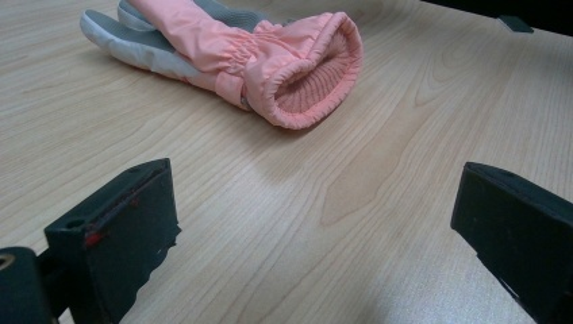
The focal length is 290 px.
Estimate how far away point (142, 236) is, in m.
0.072
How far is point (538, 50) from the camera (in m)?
0.288
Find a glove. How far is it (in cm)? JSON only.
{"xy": [281, 70], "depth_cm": 16.3}
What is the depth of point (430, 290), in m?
0.119
